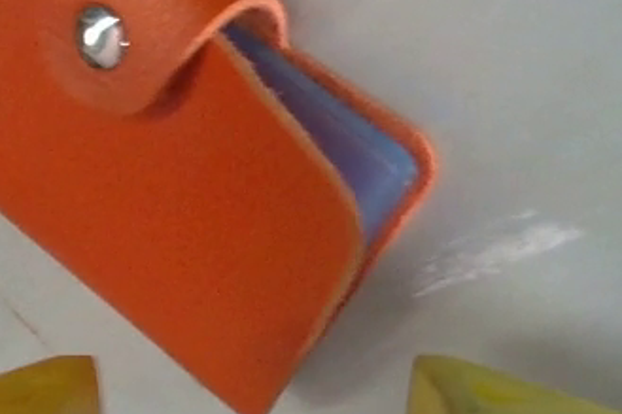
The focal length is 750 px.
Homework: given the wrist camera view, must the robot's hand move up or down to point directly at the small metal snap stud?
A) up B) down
A) up
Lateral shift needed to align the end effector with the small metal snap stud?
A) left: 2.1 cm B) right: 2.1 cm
A) left: 2.1 cm
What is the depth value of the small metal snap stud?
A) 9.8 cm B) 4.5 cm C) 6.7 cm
A) 9.8 cm
